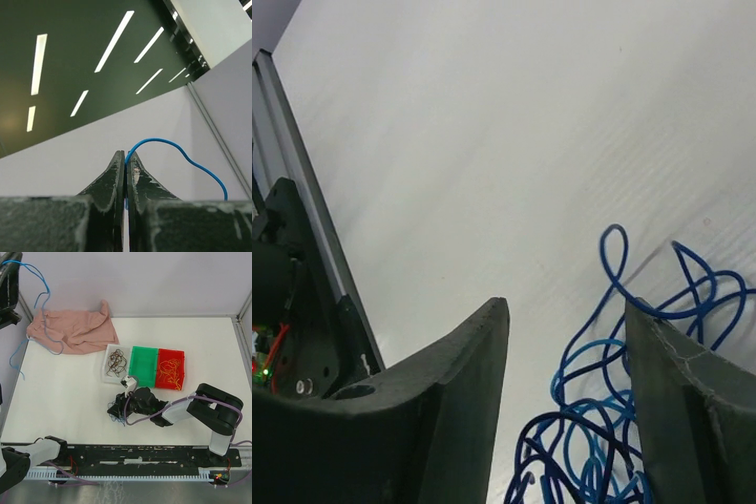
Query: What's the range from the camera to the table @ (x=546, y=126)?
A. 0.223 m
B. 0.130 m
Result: A
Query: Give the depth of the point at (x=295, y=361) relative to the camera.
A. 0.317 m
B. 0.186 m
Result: A
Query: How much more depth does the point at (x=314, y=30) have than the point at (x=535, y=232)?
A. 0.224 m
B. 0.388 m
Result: A
